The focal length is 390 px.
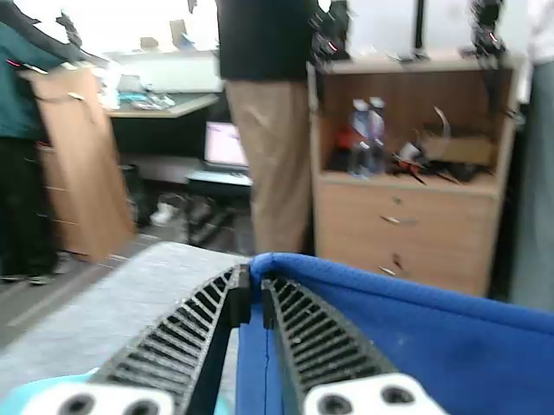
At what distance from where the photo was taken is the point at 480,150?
114.9cm

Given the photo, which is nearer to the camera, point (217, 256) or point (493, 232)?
point (217, 256)

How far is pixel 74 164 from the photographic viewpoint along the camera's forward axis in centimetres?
180.2

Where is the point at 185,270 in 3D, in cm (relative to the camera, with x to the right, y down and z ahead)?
(-13.3, 10.9, 63.5)

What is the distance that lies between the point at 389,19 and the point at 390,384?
5.395ft

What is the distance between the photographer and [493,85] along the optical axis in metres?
1.048

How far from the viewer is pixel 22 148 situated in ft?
5.541

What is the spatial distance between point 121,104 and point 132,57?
31.7 cm

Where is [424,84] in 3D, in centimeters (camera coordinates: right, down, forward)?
(45.9, -34.9, 116.3)

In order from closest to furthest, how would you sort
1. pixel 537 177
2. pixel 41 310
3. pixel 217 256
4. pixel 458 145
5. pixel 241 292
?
1. pixel 241 292
2. pixel 217 256
3. pixel 537 177
4. pixel 458 145
5. pixel 41 310

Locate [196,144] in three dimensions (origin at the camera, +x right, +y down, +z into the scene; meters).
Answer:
(-0.396, -0.318, 2.155)

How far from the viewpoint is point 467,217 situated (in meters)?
1.077

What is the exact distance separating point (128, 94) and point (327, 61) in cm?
138.2

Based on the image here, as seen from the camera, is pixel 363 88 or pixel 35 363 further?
pixel 363 88

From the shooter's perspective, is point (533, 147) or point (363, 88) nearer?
point (533, 147)

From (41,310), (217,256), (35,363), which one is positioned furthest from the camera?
(41,310)

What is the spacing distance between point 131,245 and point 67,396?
224.3 cm

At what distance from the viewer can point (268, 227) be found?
4.681ft

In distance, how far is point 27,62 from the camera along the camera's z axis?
158.8cm

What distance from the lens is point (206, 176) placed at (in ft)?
6.320

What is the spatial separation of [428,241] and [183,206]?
1.568 m

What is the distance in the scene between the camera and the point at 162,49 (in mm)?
2154

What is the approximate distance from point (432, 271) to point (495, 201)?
0.275m
